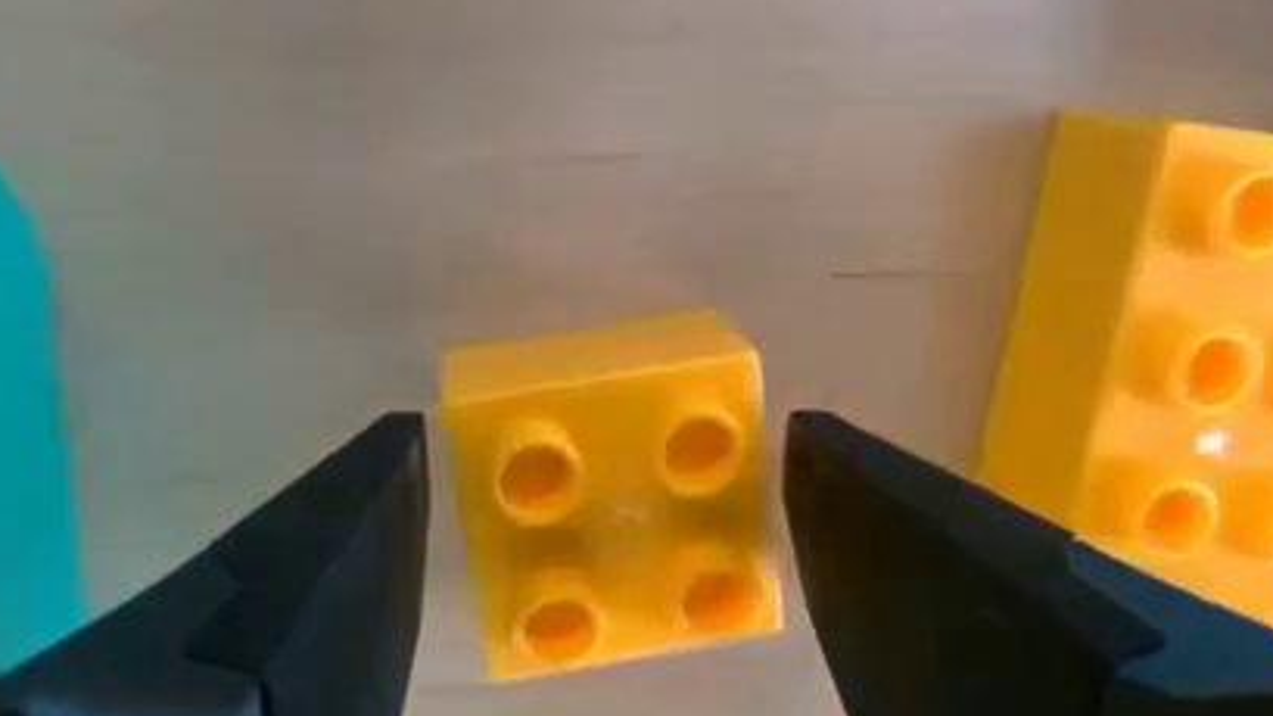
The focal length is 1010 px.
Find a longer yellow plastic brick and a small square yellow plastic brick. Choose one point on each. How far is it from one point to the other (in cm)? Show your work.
Longer yellow plastic brick: pixel (1240, 247), depth ≈ 9.6 cm
Small square yellow plastic brick: pixel (602, 418), depth ≈ 9.9 cm
Difference in the image plane ≈ 6.3 cm
Depth difference = 9.9 − 9.6 = 0.3 cm
Straight-line distance = √(difference in the image plane² + depth difference²) = √(6.3² + 0.3²) = 6.3 cm
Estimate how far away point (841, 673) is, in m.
0.093
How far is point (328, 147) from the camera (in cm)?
11.1
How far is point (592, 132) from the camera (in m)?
0.113
